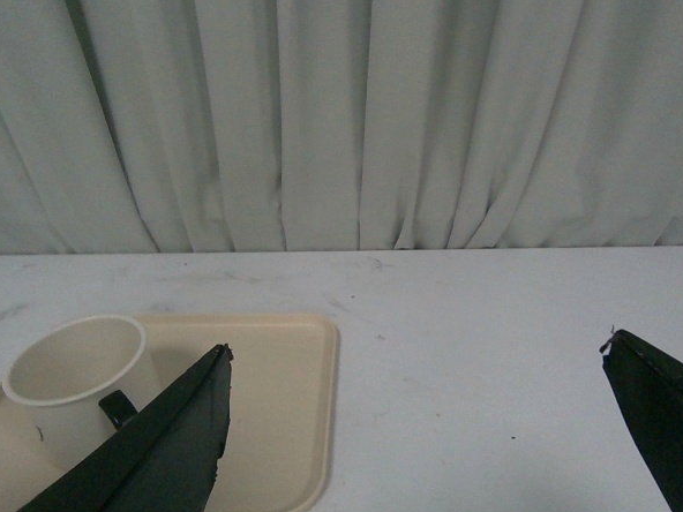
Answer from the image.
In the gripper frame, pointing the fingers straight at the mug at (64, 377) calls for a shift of 260 mm left and 219 mm down.
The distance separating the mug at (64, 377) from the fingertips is 394 mm.
